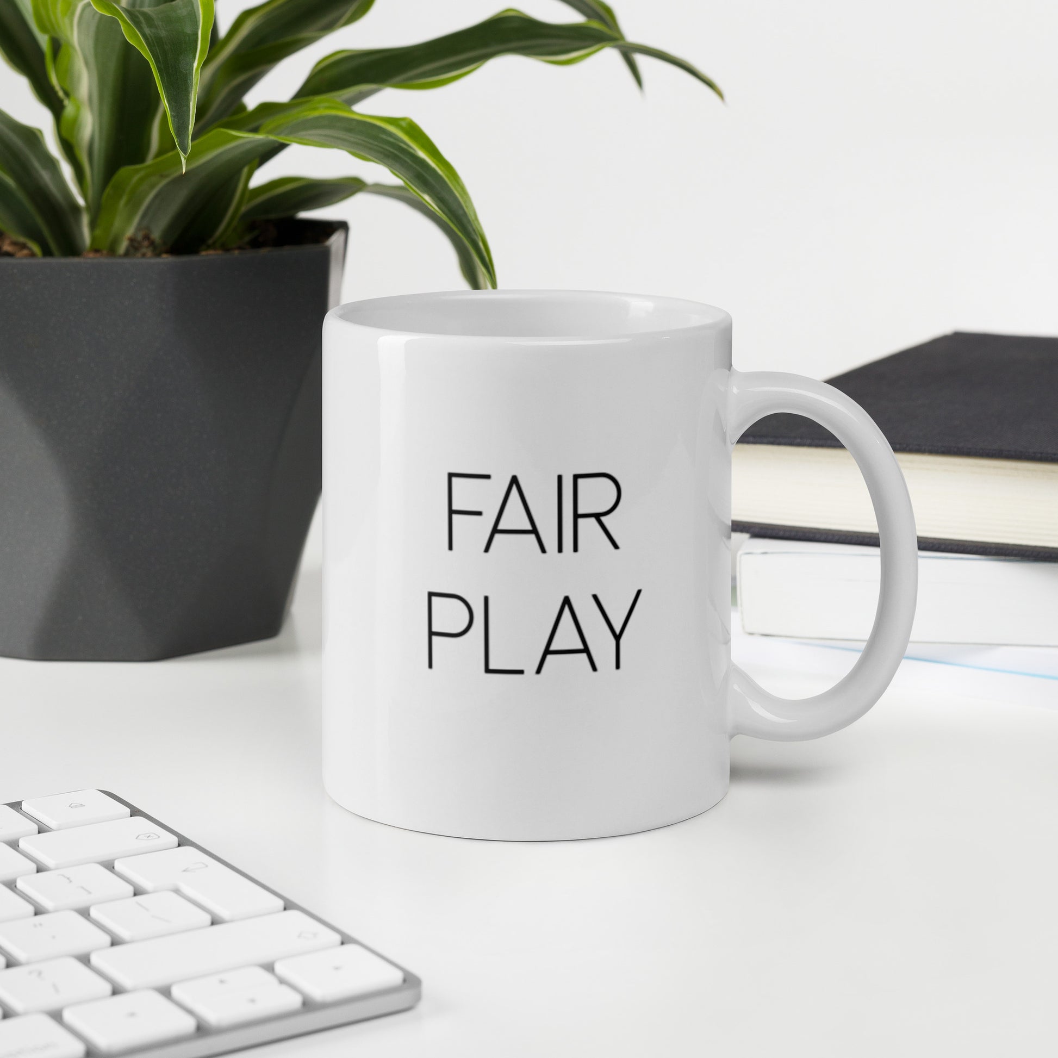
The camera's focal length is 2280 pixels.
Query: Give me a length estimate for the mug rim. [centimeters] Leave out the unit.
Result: 8.6
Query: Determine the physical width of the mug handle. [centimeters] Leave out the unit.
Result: 4.2
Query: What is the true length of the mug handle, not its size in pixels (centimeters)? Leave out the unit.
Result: 6.8
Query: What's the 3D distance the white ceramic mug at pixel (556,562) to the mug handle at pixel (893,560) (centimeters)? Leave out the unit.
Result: 7.1
